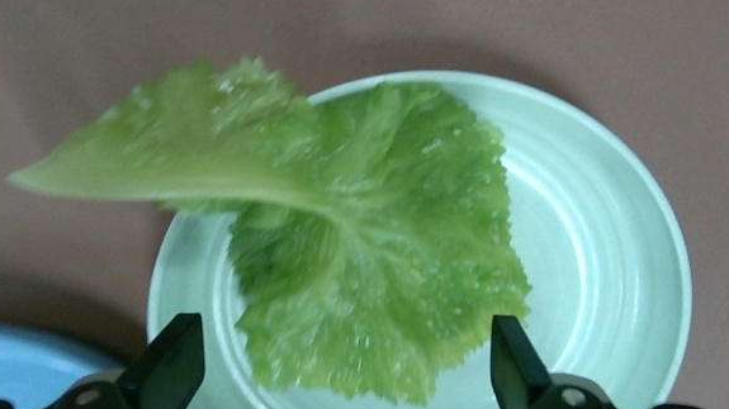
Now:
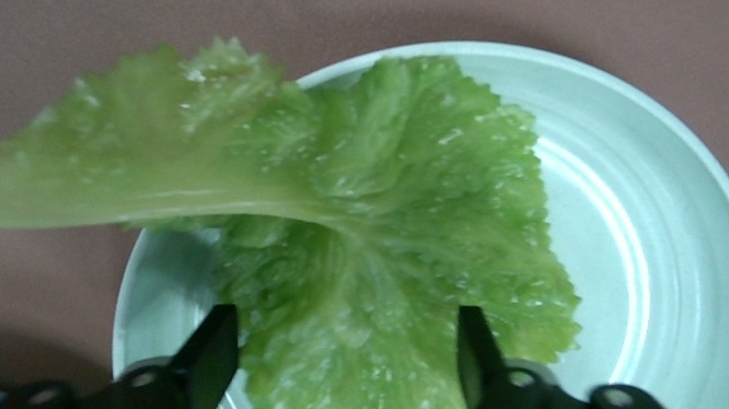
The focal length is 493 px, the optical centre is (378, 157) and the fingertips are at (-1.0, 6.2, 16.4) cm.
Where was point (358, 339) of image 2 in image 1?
[344, 311]
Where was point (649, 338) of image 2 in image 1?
[597, 323]
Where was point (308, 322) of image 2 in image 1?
[303, 295]
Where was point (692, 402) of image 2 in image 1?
[628, 376]
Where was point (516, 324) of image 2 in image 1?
[477, 305]
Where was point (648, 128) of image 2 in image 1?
[601, 149]
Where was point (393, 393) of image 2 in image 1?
[370, 356]
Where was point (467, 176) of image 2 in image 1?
[443, 180]
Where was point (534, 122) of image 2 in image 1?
[503, 137]
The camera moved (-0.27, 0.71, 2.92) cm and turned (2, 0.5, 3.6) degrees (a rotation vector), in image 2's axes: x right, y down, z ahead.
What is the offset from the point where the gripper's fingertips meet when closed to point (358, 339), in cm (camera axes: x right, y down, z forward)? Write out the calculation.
Match in image 1: (344, 311)
Lens distortion: small
Without the rotation = (344, 311) rotated by (-2, -0.5, -3.6) degrees = (350, 332)
Shift in x = 350 − 358 = -8 px, too small to triangulate
Depth by eye ≈ 14.9 cm
Right of the camera = (x − centre x) × depth / focal length = (358 − 378) × 14.9 / 493 = -0.6 cm
Down from the camera = (y − centre y) × depth / focal length = (339 − 157) × 14.9 / 493 = 5.5 cm
From the fingertips = (right, down, depth) − fingertips = (-0.6, 5.5, 14.9) − (-1.0, 6.2, 16.4) = (0.4, -0.7, -1.5) cm
Would closing now pinch that exact spot? yes
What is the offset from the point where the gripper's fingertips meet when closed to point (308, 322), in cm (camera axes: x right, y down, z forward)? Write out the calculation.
Match in image 1: (303, 295)
Lens distortion: small
Without the rotation = (303, 295) rotated by (-2, -0.5, -3.6) degrees = (307, 319)
Shift in y = 319 − 322 = -3 px, too small to triangulate
Depth by eye ≈ 14.5 cm
Right of the camera = (x − centre x) × depth / focal length = (308 − 378) × 14.5 / 493 = -2.1 cm
Down from the camera = (y − centre y) × depth / focal length = (322 − 157) × 14.5 / 493 = 4.9 cm
From the fingertips = (right, down, depth) − fingertips = (-2.1, 4.9, 14.5) − (-1.0, 6.2, 16.4) = (-1.1, -1.3, -1.9) cm
Would closing now pinch that exact spot? maybe
